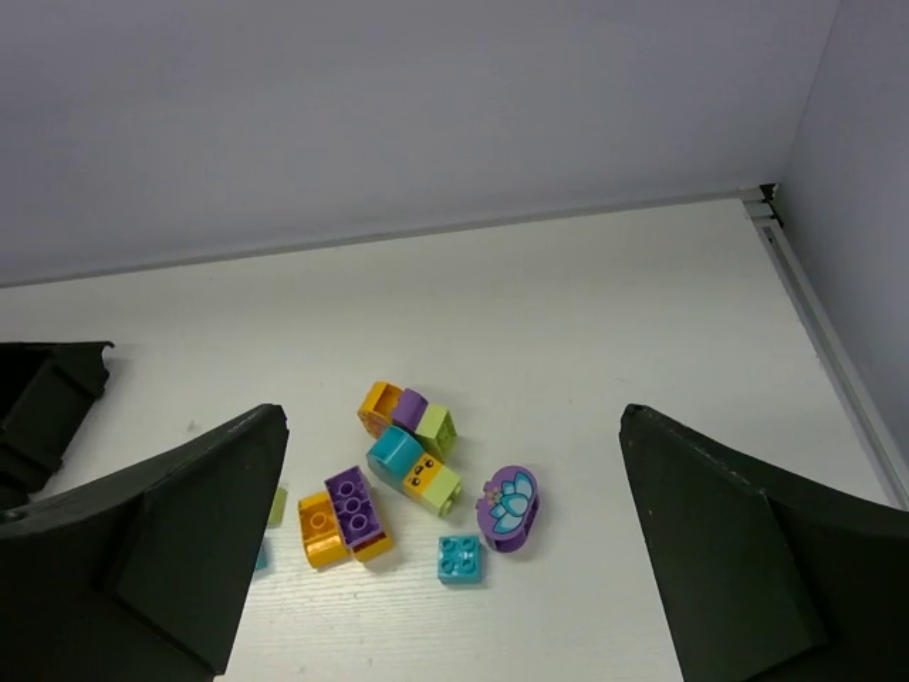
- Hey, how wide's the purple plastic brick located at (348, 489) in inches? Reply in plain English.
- A gripper closing on the purple plastic brick located at (348, 489) needs an opening of about 1.2 inches.
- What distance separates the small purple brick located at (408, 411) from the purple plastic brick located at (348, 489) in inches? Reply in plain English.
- In the real scene, the small purple brick located at (408, 411) and the purple plastic brick located at (348, 489) are separated by 3.2 inches, point to point.
